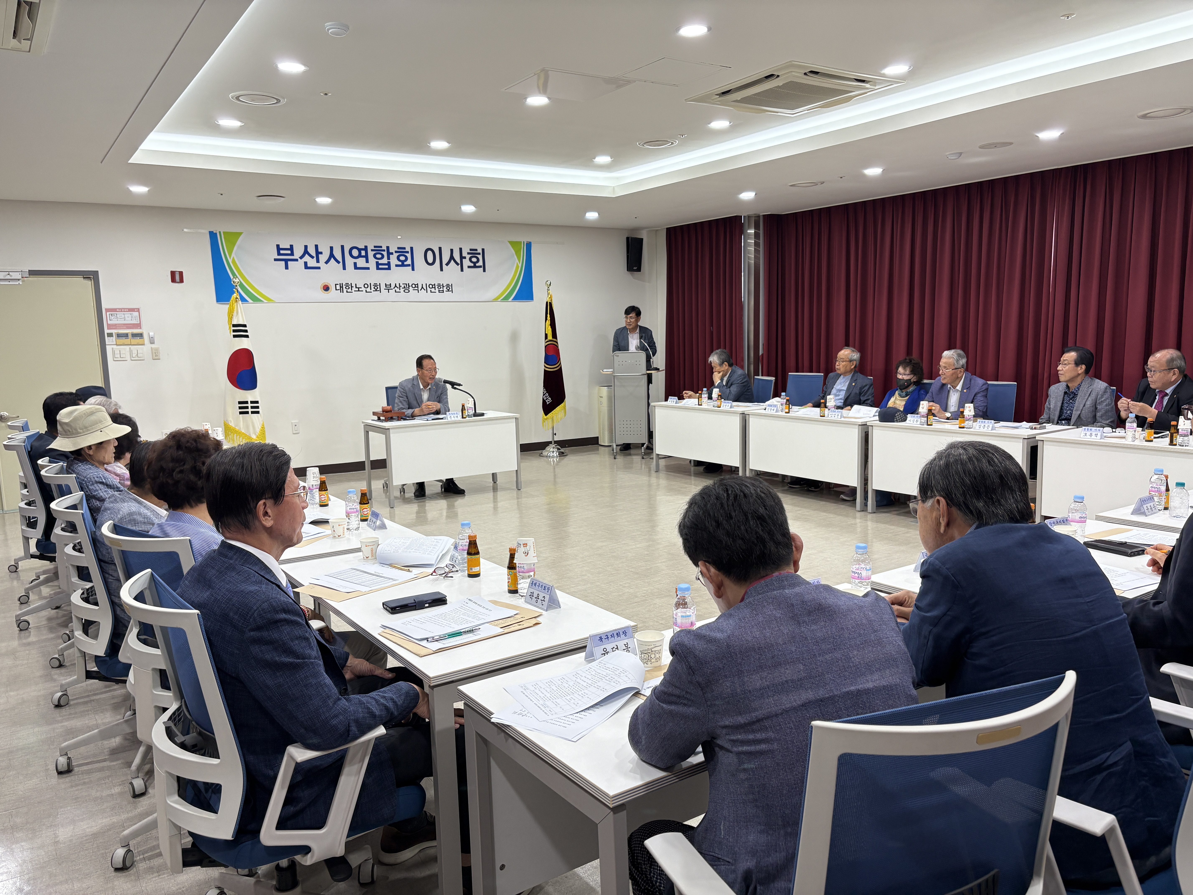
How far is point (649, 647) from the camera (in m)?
2.099
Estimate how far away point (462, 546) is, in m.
2.975
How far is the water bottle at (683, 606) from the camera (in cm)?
222.9
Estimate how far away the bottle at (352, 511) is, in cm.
371.5
